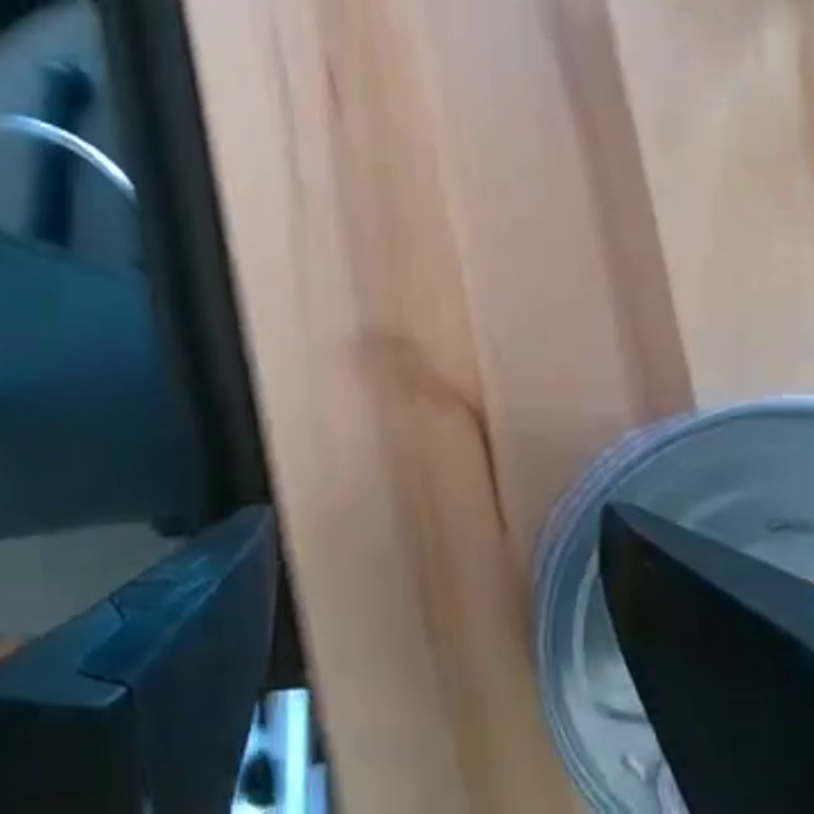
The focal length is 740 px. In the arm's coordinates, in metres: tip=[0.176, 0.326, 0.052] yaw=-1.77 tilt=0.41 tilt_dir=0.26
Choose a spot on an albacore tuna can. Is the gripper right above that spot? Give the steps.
Albacore tuna can: at (801, 475)
Where the gripper would land: (476, 493)
Error right in the image ≈ 0.059 m
Error up in the image ≈ 0.008 m
Image right, in the arm's axes = (cos(yaw), sin(yaw)) = (cos(-1.77), sin(-1.77)) = (-0.198, -0.980)
Image up, in the arm's axes = (-sin(yaw), cos(yaw)) = (0.980, -0.198)
Move = error right * image right + error up * image up = 0.059 * (-0.198, -0.980) + 0.008 * (0.980, -0.198) = (-0.004, -0.059) m
Target = tip + move = (0.176, 0.326) + (-0.004, -0.059) = (0.172, 0.267) m
Distance to move = sqrt((-0.004)^2 + (-0.059)^2) = 0.059 m
Lined up (within 0.02 m)? 0.059 >= 0.02, so no
